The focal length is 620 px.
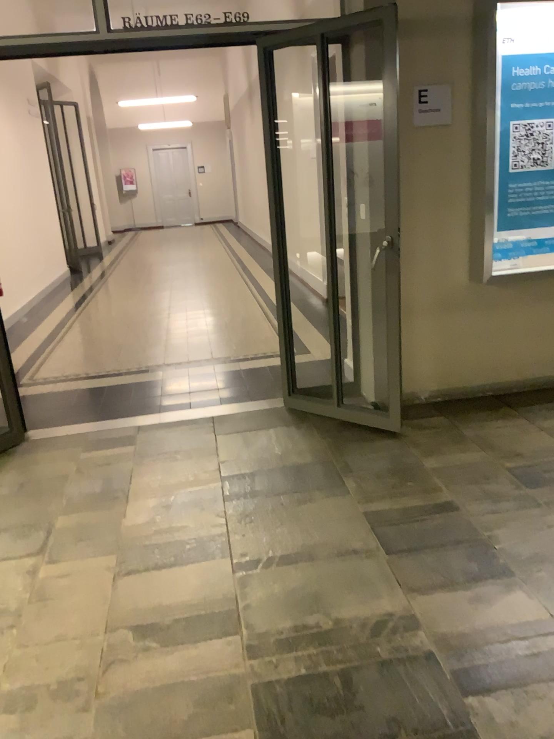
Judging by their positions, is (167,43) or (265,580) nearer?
(265,580)

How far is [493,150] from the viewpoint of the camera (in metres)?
3.40

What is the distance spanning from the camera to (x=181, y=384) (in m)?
4.53

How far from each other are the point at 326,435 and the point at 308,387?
0.63 metres

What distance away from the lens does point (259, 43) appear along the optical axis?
3.24m

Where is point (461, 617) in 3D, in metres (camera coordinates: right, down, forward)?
(0.62, 0.85, 2.05)

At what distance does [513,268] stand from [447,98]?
1.03 m

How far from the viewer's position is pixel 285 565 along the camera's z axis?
2.38 meters

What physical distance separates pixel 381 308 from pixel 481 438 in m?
0.92

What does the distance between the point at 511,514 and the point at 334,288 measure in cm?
150

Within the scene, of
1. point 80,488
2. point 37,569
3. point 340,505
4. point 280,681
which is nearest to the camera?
point 280,681

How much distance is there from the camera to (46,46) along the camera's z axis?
3.21 m

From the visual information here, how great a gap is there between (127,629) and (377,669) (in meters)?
0.85

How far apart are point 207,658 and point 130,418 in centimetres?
219

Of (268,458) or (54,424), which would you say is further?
(54,424)

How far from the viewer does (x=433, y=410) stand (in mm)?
3779

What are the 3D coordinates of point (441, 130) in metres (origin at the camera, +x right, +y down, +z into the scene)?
(0.91, -1.27, 3.38)

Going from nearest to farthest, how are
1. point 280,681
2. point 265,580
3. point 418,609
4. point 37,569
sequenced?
point 280,681 → point 418,609 → point 265,580 → point 37,569

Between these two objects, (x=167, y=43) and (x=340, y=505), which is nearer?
(x=340, y=505)

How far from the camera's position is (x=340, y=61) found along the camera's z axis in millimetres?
3422

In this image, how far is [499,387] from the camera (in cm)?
386

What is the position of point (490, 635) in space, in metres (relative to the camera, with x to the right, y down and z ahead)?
(0.68, 0.87, 1.96)

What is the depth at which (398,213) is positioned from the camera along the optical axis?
11.4 ft
